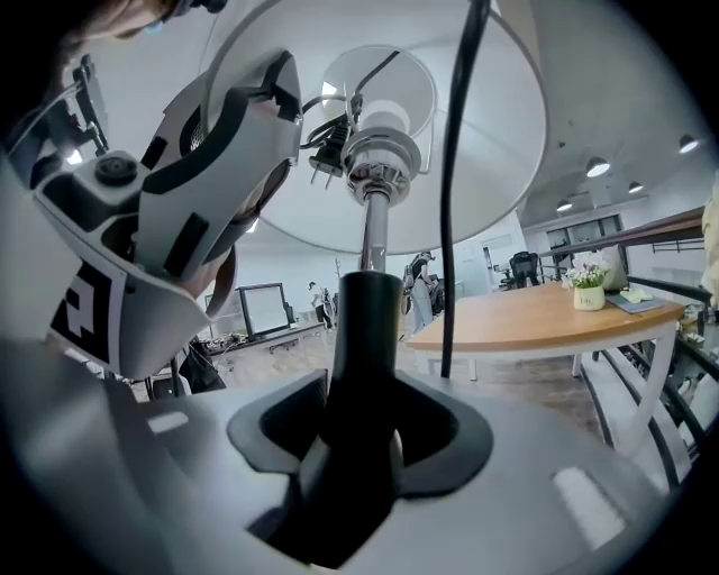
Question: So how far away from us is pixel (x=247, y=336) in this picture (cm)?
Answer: roughly 122.0 centimetres

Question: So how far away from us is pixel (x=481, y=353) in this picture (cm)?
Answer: roughly 45.9 centimetres

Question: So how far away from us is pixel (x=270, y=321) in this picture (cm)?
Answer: roughly 137.9 centimetres

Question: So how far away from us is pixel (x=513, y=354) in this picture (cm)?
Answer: roughly 38.9 centimetres

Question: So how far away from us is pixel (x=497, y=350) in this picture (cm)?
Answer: roughly 42.4 centimetres

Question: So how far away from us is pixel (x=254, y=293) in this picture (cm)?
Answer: roughly 131.2 centimetres

